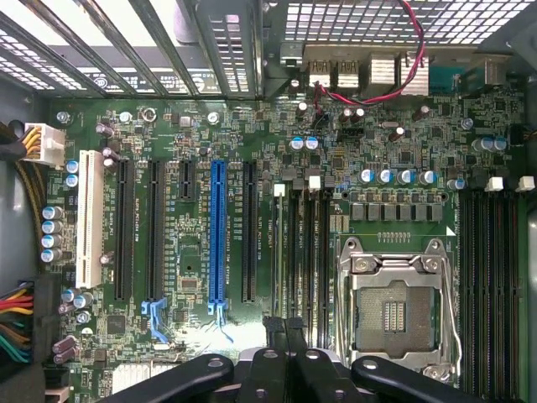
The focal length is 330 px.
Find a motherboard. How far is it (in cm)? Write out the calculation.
Location: (243, 213)
Edge pixels: (61, 247), (525, 239)
Size in pixels = √((525 − 61)² + (247 − 239)²) = 464 px
Actual size ≈ 30.8 cm
Depth = focal length × actual size / size in pixels = 330 × 30.8 / 464 = 21.9 cm
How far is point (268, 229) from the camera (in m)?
0.218
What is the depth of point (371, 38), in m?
0.180
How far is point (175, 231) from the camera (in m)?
0.218
